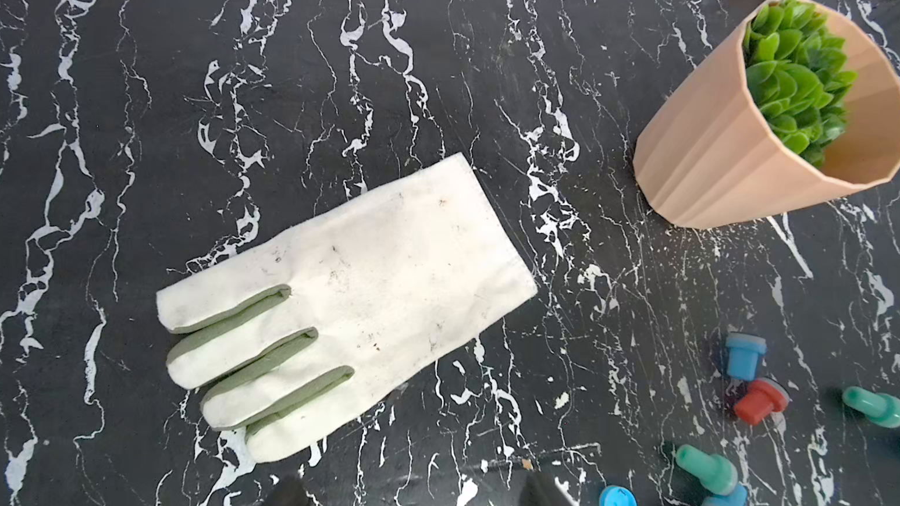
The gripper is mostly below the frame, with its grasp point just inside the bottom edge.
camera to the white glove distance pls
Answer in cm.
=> 28.4 centimeters.
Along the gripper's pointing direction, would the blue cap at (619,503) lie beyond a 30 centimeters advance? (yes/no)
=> No.
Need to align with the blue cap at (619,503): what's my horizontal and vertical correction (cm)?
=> Right: 15.0 centimeters, down: 18.7 centimeters.
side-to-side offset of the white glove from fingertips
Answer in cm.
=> Left: 5.2 centimeters.
